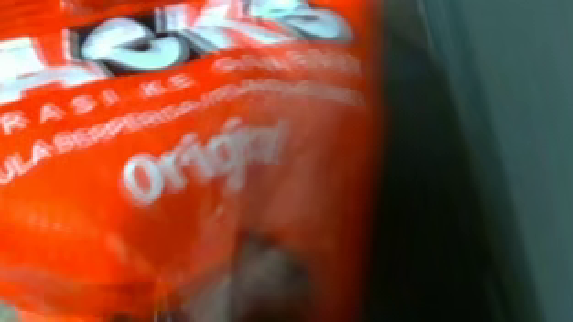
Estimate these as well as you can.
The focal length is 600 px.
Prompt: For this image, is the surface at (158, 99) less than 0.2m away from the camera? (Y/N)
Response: Y.

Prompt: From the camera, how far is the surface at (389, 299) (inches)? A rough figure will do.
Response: 6in.

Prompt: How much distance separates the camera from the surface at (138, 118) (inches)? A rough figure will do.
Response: 4in.

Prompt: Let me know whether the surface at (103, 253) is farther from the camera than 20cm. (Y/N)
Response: N.

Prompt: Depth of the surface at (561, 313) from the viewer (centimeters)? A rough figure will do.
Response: 24cm.

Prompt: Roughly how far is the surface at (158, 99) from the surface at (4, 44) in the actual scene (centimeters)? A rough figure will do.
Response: 3cm.

